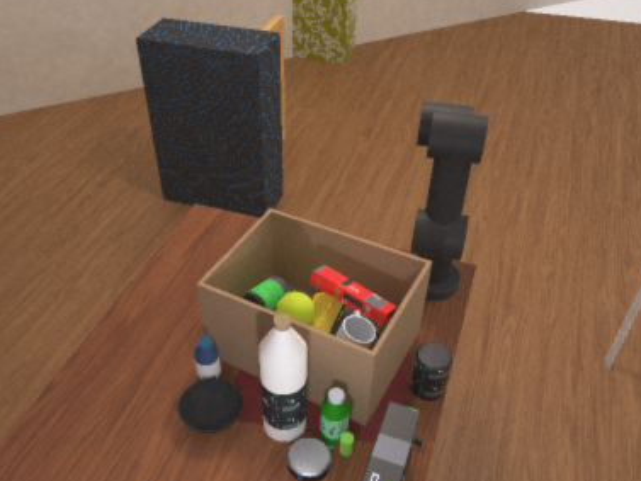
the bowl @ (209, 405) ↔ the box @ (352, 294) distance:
0.38 m
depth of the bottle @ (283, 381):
1.14 m
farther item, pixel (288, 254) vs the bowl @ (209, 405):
pixel (288, 254)
